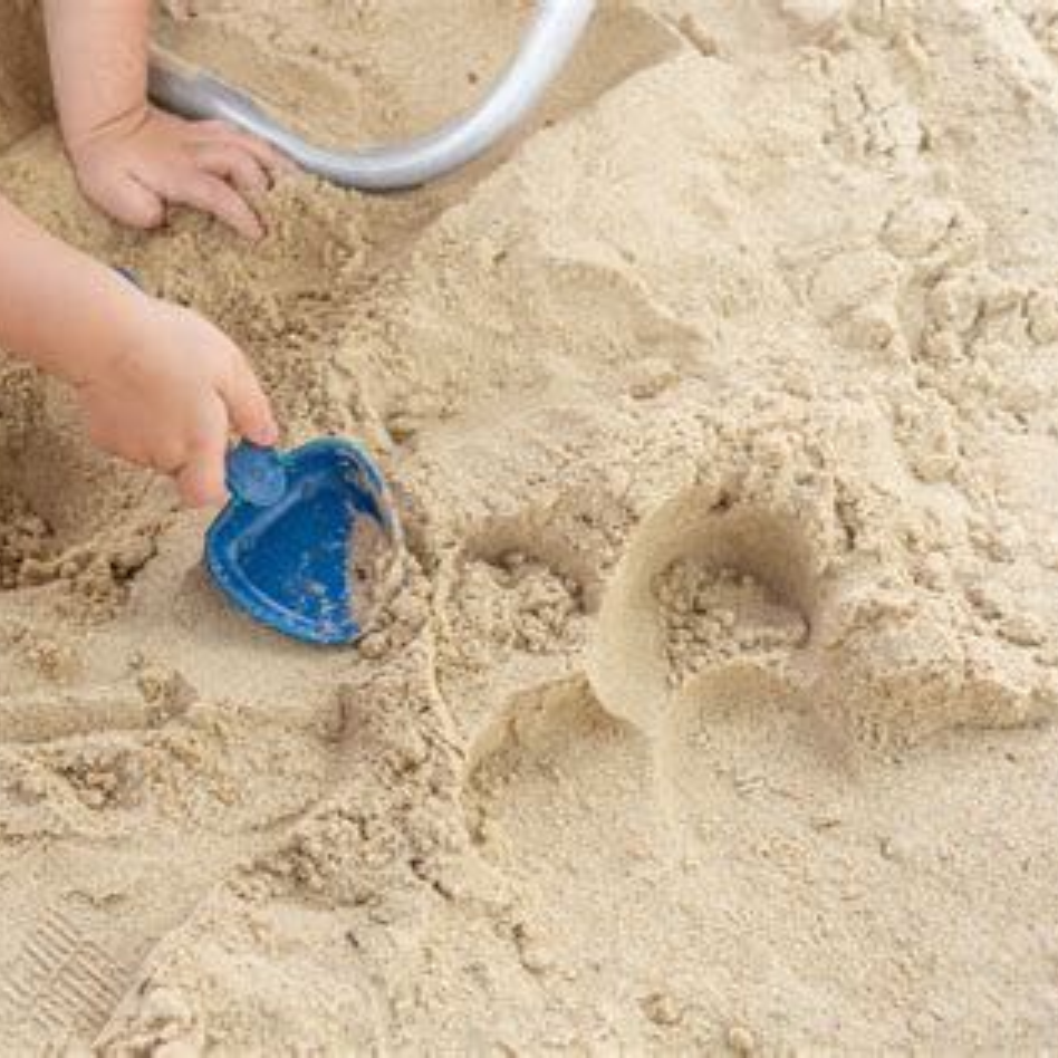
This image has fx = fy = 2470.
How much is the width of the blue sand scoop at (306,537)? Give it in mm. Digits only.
82
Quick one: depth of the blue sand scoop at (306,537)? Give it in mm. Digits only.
1043
